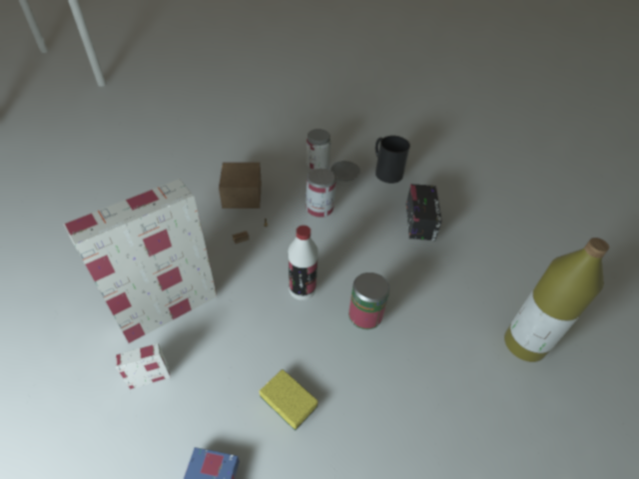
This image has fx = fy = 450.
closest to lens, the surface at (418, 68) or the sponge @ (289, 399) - The sponge @ (289, 399)
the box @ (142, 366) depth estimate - 800 millimetres
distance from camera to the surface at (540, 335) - 843 millimetres
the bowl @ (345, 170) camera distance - 1302 millimetres
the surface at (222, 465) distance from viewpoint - 730 millimetres
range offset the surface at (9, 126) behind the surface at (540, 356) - 498 millimetres
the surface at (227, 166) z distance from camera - 1184 millimetres
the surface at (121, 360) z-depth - 785 millimetres
